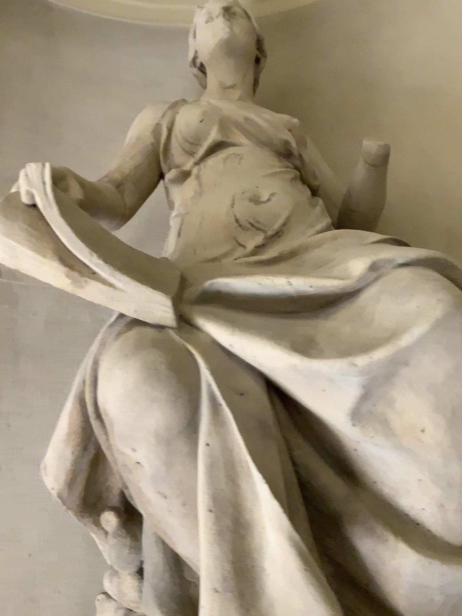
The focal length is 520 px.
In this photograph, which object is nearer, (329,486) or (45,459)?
(329,486)

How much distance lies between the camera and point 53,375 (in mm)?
2180

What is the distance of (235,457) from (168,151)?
4.78ft

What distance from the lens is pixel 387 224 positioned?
2.61 meters

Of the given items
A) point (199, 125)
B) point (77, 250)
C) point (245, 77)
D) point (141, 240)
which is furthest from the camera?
point (141, 240)

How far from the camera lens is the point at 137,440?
3.42 feet

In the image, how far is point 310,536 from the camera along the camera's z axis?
1.11 metres

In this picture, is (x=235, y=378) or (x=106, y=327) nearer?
(x=235, y=378)

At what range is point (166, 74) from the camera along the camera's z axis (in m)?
3.13

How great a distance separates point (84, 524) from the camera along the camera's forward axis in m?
1.44

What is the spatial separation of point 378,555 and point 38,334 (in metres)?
1.67

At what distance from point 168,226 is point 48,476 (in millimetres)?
1387

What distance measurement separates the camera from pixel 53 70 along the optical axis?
285 centimetres

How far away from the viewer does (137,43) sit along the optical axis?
124 inches

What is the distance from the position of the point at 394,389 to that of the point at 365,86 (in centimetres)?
232

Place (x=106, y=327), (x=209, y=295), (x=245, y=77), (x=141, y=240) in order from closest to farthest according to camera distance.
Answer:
(x=106, y=327) < (x=209, y=295) < (x=245, y=77) < (x=141, y=240)

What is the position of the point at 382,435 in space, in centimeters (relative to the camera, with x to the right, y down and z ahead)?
(30, 26, 104)

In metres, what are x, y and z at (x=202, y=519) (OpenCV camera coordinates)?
(-0.06, 0.41, 0.99)

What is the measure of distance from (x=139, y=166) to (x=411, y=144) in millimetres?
1413

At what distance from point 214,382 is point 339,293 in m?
0.35

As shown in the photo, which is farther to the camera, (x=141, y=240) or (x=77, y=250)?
(x=141, y=240)

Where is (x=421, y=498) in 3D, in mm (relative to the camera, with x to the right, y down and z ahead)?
(387, 392, 1059)

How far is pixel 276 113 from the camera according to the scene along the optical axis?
7.51ft
